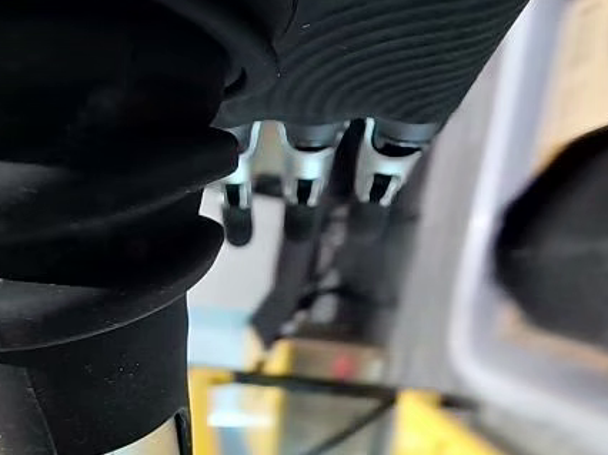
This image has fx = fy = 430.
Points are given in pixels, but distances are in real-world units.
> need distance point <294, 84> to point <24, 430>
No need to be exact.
7 centimetres
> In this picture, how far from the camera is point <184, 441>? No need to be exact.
8 centimetres
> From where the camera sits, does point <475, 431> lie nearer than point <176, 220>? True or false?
false
